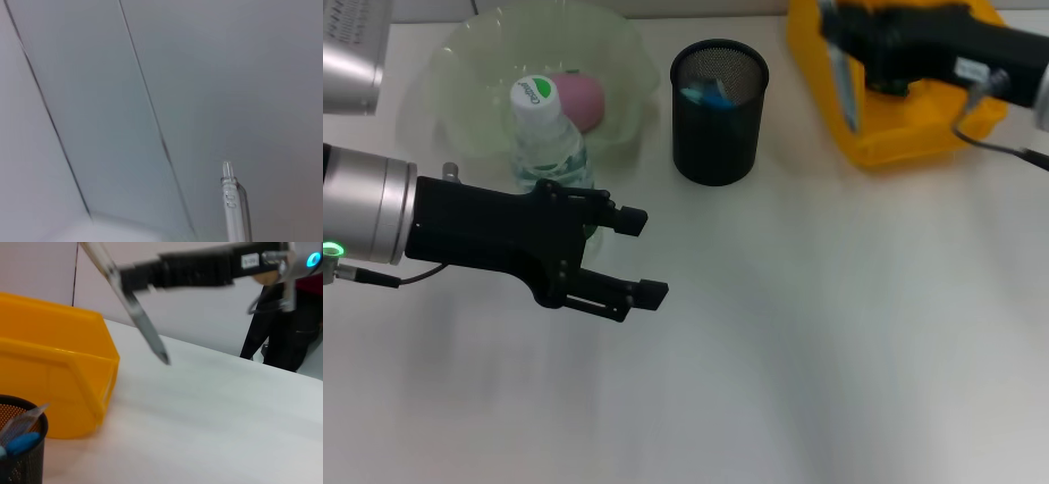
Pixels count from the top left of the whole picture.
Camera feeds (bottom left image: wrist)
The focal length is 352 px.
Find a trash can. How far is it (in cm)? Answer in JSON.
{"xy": [52, 375], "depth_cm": 36.8}
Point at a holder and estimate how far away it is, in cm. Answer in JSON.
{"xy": [20, 479], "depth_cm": 26.5}
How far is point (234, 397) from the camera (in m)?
0.609
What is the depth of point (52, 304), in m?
0.466
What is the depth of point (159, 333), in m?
0.817
